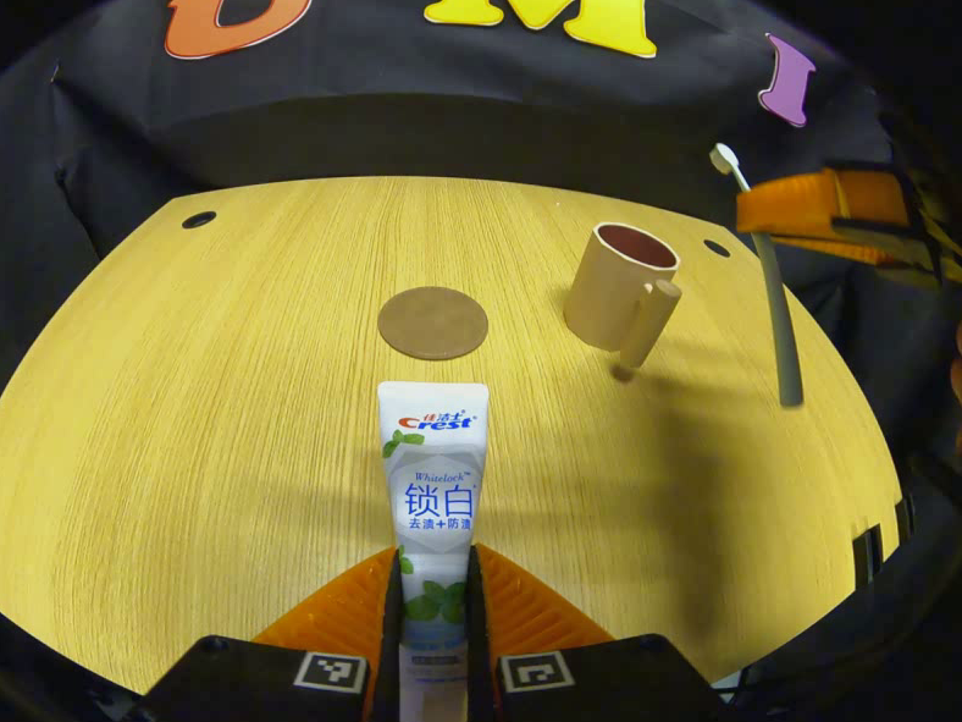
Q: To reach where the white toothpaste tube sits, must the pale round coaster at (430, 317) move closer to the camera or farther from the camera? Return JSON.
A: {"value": "closer"}
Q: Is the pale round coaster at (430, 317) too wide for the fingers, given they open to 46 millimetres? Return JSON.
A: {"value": true}
